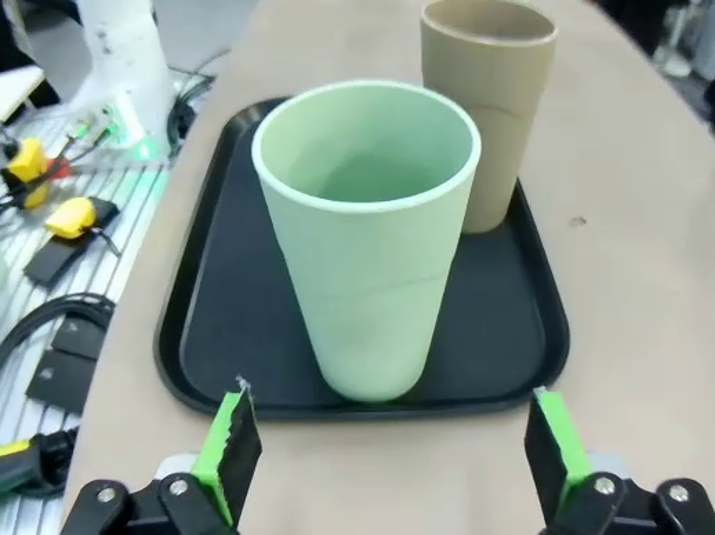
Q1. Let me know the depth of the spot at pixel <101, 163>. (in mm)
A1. Roughly 695 millimetres.

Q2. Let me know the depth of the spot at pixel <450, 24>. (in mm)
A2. Roughly 304 millimetres.

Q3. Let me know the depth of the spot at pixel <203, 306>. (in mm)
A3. Roughly 334 millimetres.

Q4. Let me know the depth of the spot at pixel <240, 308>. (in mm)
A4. Roughly 333 millimetres.

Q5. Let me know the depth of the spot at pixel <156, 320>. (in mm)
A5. Roughly 326 millimetres.

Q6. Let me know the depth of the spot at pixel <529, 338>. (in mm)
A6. Roughly 308 millimetres.

